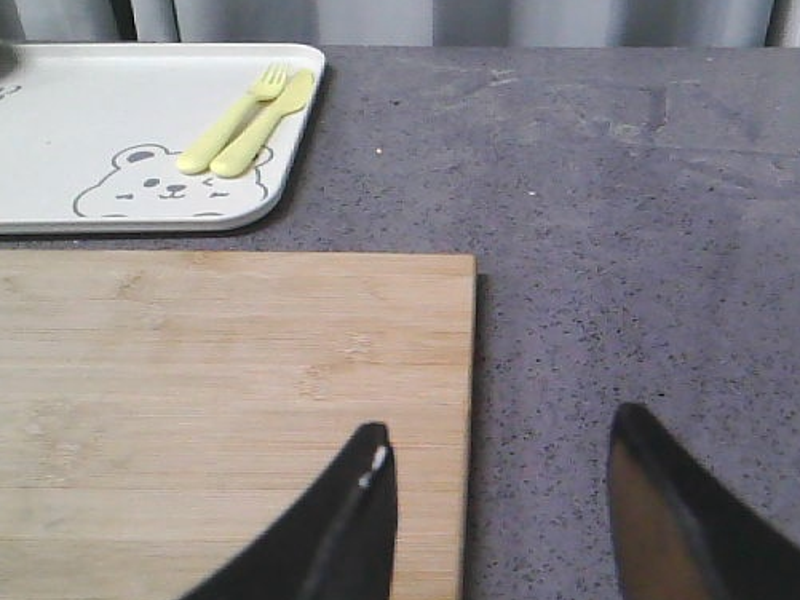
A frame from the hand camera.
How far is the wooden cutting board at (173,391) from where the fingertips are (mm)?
267 mm
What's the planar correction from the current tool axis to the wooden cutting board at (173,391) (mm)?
left by 143 mm / down by 103 mm
